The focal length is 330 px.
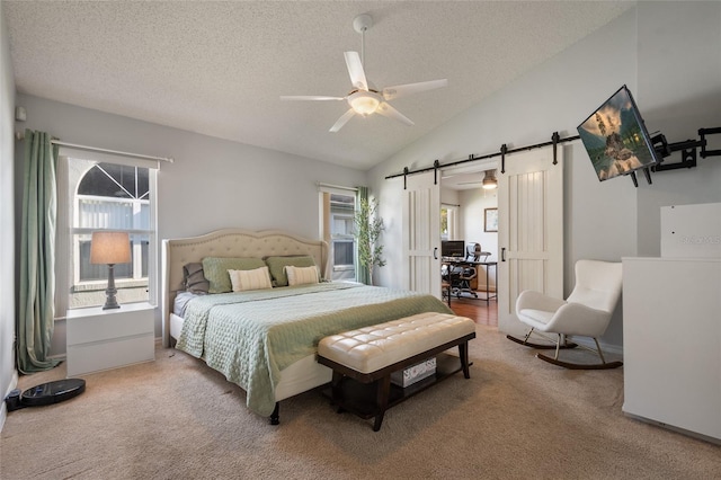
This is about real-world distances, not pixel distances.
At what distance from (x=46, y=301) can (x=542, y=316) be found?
4.68 m

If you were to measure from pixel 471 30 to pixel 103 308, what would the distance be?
14.5 ft

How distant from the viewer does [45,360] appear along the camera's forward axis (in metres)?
3.05

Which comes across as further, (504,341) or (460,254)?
(460,254)

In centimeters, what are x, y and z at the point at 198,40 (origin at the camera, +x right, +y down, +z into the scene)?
(-135, -167, 276)

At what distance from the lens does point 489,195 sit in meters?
7.66

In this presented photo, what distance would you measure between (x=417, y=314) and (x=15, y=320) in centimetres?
357

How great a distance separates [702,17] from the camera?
2637mm

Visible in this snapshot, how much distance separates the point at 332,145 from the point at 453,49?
2.19m

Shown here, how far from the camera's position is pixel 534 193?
157 inches

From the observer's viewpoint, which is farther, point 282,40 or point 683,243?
point 282,40

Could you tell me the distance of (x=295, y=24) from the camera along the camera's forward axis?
2783mm

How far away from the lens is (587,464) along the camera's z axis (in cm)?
171

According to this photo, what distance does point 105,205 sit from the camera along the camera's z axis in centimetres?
358

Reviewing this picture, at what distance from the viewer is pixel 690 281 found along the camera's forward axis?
1909 mm

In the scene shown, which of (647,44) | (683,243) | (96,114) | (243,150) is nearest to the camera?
(683,243)

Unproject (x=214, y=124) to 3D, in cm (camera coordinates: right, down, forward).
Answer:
(-176, -140, 400)

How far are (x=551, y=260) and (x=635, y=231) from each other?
82 cm

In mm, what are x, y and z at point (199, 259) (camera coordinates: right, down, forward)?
(-1922, 236, 3959)

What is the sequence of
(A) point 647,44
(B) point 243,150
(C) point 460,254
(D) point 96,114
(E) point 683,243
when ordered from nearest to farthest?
1. (E) point 683,243
2. (A) point 647,44
3. (D) point 96,114
4. (B) point 243,150
5. (C) point 460,254

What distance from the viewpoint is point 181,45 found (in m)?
2.79

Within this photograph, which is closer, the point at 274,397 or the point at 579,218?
the point at 274,397

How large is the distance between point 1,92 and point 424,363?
3.43m
